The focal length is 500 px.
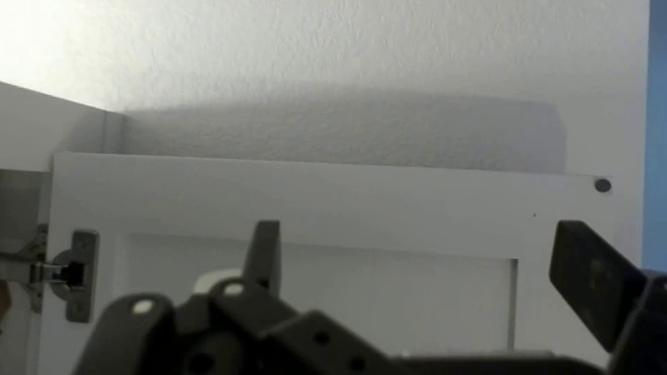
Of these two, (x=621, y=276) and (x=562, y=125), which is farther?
(x=562, y=125)

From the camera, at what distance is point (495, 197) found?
0.33m

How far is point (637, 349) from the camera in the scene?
0.09 m

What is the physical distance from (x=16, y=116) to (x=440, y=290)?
309mm

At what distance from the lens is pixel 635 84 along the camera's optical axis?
0.38m

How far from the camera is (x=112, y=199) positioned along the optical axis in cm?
36.8

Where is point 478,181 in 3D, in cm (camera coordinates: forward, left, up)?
(33.6, -9.6, 0.4)

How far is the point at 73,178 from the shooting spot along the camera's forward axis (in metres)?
0.37

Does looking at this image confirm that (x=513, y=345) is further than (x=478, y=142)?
No

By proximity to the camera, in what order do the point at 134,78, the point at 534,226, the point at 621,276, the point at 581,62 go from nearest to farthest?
the point at 621,276, the point at 534,226, the point at 581,62, the point at 134,78

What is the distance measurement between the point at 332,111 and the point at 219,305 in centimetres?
32.4

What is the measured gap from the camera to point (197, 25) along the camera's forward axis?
446 millimetres

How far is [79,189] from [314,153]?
182 millimetres

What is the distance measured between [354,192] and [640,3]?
0.833 feet

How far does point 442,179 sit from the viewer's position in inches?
13.38

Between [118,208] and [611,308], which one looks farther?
[118,208]

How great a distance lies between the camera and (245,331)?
0.333 ft

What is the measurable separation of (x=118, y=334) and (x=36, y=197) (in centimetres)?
36.5

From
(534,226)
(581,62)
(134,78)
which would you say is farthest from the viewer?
(134,78)

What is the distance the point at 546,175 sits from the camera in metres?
0.33

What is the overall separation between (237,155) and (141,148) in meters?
0.09

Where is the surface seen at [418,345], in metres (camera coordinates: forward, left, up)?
(0.338, -0.056, -0.105)

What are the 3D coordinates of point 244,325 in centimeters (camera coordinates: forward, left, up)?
(10.3, 1.8, -2.8)
